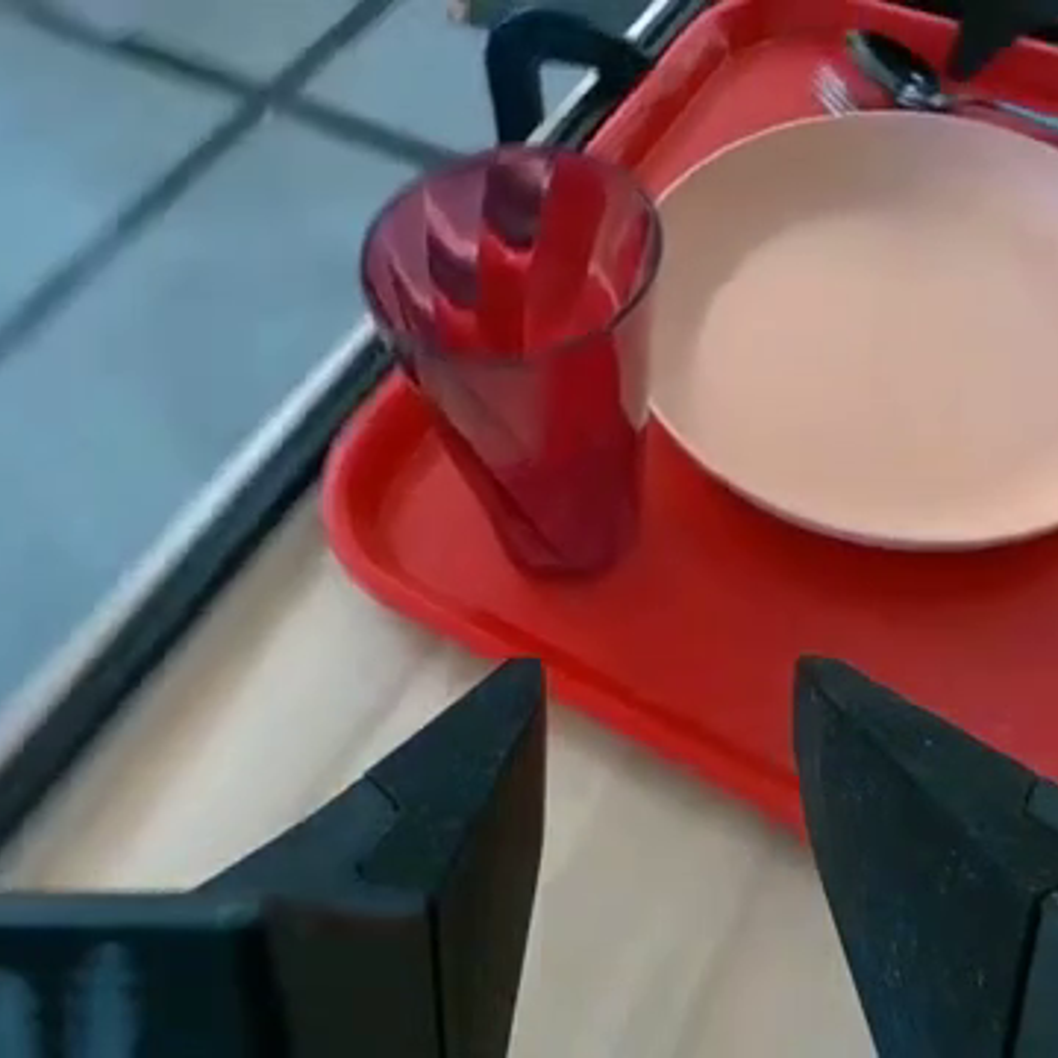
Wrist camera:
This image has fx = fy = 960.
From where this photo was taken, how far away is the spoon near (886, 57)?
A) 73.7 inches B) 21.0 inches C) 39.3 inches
B)
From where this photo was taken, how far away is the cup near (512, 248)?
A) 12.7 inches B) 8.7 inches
A)
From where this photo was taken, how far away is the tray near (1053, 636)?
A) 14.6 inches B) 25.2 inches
A)
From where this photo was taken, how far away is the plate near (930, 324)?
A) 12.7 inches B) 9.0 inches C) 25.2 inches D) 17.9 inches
D)
